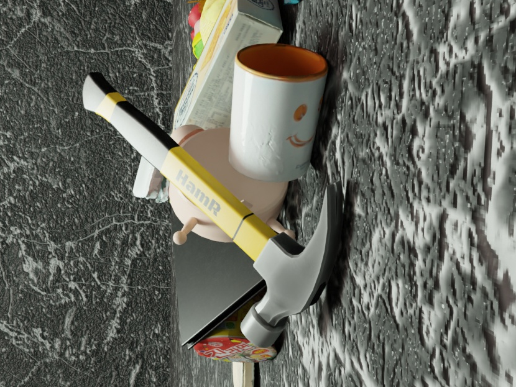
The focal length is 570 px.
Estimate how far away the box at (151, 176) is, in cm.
86.2
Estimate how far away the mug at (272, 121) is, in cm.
52.9
